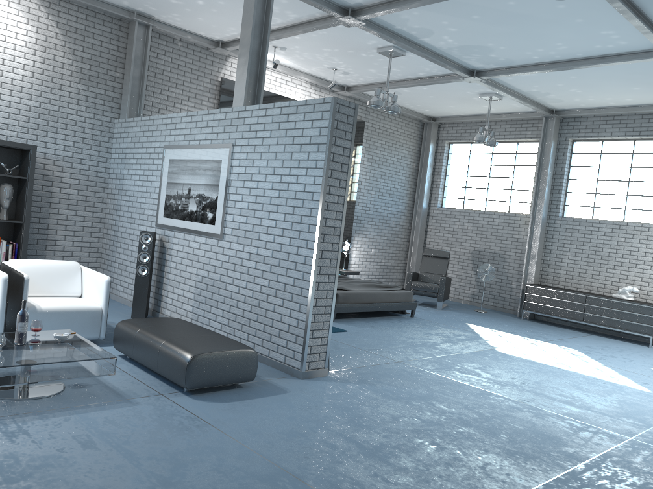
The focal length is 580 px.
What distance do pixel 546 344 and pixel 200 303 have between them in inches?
200

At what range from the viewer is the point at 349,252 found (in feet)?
36.7

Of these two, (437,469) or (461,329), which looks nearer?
(437,469)

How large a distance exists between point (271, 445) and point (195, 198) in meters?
3.63

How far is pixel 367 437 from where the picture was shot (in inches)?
153

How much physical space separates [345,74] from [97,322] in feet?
21.3

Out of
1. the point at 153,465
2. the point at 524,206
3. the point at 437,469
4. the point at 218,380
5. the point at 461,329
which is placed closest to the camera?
the point at 153,465

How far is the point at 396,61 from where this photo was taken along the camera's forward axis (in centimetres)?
893

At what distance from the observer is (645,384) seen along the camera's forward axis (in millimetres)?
6528

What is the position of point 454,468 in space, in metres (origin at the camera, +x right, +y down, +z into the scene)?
(0.79, 1.38, 3.54)

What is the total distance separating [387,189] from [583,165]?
3889mm

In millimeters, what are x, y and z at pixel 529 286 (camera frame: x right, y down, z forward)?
(3784, 781, 10732)

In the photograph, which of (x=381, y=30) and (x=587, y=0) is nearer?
(x=587, y=0)

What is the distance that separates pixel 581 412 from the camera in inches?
200

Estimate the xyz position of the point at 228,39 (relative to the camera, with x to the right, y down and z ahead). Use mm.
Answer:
(-1508, -3141, 8838)

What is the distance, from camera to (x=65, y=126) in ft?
25.5

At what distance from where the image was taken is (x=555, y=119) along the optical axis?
1080 cm

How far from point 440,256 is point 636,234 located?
11.5ft

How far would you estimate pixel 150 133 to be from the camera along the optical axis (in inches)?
292

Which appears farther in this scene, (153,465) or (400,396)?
(400,396)

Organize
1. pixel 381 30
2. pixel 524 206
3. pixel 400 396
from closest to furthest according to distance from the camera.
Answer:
pixel 400 396
pixel 381 30
pixel 524 206

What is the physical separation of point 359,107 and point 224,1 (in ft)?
15.7

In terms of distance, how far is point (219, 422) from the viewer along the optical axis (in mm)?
3846
